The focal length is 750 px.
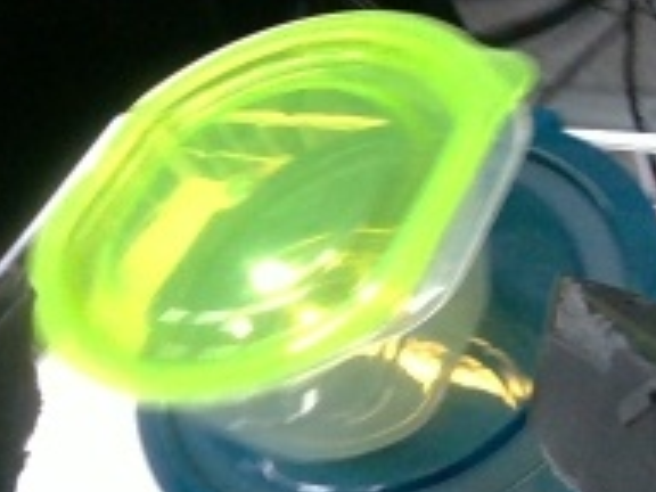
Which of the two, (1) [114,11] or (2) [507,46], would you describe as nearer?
(1) [114,11]

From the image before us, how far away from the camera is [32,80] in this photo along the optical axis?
3.896 feet

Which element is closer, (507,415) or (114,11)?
(507,415)

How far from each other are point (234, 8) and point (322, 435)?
1473 millimetres

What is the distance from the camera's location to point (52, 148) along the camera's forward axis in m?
1.228

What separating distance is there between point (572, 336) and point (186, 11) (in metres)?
1.461

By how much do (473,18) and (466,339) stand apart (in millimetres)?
1761

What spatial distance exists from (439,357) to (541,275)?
0.121 ft

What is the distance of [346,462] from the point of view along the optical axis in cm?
17.5

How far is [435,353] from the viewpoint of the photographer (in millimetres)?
176

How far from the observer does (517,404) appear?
0.171 meters

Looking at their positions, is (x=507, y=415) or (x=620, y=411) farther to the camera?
(x=507, y=415)

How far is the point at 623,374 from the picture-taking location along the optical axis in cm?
8.6

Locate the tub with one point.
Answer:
(292, 223)

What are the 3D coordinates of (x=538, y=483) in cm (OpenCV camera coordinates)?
(4.3, 5.0, 16.0)

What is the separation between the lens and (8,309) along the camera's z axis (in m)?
0.079

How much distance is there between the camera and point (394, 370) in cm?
17.3

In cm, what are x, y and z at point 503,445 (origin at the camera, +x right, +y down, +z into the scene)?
(3.7, 4.3, 16.6)
